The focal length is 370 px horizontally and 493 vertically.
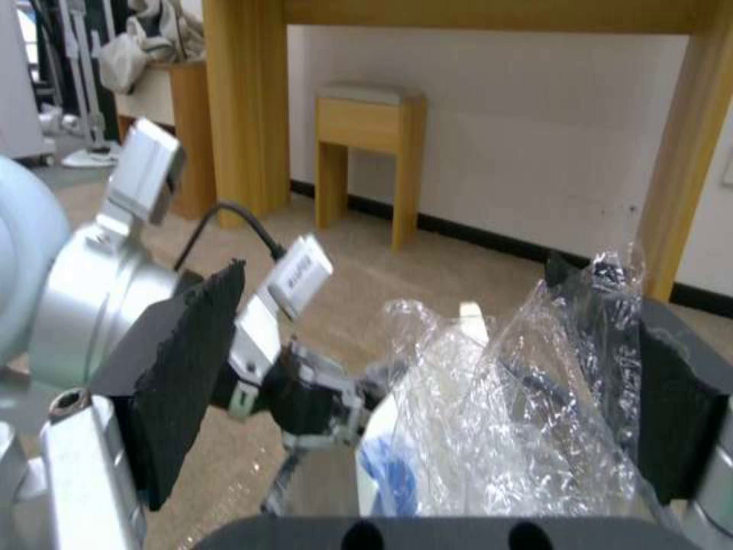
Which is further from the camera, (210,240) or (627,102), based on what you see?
(210,240)

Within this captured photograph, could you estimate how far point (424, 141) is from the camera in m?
1.486

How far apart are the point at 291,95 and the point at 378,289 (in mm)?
1013

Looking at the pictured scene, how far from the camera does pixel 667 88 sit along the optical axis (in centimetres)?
108.1

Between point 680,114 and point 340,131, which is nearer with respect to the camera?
point 680,114

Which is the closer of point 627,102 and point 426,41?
point 627,102

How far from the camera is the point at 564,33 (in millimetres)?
1176

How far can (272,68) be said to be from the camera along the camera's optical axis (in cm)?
153.2

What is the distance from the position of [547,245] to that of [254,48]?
4.050 feet

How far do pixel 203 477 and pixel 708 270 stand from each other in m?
1.415

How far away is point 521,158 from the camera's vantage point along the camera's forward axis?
132.0cm

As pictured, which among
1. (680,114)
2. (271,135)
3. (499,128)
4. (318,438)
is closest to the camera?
(318,438)

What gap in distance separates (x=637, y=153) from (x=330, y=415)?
1.295 meters

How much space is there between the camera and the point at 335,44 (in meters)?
1.597

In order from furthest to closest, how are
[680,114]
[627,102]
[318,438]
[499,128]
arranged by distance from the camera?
[499,128] > [627,102] > [680,114] > [318,438]

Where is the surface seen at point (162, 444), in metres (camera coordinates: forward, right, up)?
(0.076, -0.042, -0.026)

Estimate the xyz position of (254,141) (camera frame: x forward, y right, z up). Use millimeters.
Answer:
(1518, -459, 412)

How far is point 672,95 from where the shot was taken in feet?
3.543

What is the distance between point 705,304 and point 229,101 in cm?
164.3

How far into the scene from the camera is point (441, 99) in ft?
4.657

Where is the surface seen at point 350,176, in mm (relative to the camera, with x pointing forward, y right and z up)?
(1674, -73, 335)

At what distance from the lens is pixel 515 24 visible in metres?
1.158

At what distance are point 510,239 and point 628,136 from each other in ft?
1.408
